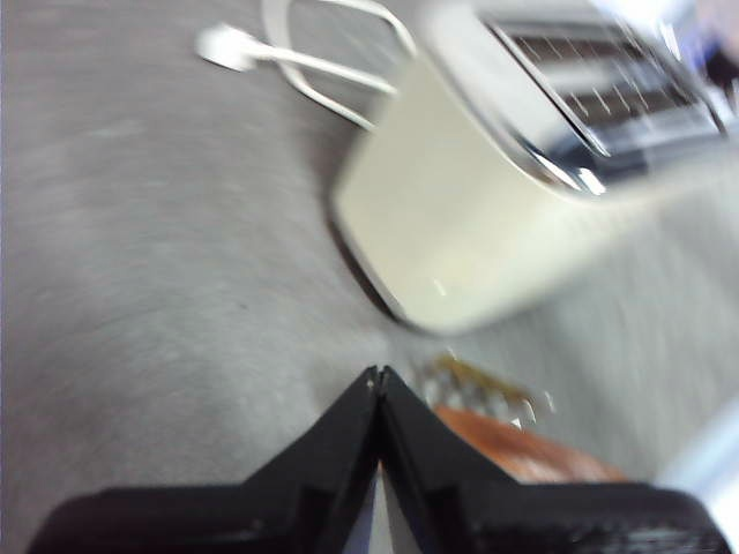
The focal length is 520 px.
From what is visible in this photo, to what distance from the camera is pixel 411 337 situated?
0.386 m

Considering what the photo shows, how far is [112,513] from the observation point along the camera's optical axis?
54 mm

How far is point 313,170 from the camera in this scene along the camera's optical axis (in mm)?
444

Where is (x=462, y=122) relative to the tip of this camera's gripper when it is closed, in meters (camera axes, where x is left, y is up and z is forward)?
(-0.043, 0.106, 0.134)

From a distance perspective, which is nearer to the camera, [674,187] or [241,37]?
[674,187]

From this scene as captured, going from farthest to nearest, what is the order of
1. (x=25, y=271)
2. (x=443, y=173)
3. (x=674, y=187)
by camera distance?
1. (x=674, y=187)
2. (x=25, y=271)
3. (x=443, y=173)

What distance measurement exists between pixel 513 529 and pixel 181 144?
1.346ft

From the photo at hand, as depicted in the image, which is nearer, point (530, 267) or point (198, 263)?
point (530, 267)

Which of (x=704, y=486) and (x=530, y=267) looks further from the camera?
(x=704, y=486)

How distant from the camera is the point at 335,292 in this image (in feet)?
1.259

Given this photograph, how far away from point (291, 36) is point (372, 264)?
30.4cm

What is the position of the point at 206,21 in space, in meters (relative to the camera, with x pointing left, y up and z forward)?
(0.163, 0.243, 0.499)

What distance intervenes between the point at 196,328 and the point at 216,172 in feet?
0.443

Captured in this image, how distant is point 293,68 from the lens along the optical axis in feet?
1.661

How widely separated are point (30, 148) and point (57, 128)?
0.083 feet

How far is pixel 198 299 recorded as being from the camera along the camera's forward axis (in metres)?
0.341

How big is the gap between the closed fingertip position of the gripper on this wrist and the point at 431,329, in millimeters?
250

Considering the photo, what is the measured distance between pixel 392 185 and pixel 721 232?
1.719 feet

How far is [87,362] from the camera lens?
295 mm

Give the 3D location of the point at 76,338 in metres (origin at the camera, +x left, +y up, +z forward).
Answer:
(0.172, -0.035, 0.300)

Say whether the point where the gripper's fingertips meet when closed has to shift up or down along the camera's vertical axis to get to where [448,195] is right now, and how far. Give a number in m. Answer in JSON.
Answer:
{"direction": "up", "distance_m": 0.073}

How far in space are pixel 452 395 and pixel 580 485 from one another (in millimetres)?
322

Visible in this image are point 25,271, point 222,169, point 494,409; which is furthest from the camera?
point 222,169

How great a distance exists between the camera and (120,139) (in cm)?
38.7

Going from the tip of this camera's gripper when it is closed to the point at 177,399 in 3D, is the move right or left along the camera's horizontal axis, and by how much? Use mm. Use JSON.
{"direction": "left", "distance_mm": 115}

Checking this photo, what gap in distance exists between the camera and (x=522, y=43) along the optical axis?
0.311 meters

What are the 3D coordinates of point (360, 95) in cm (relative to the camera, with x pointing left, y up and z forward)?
(1.8, 18.2, 52.3)
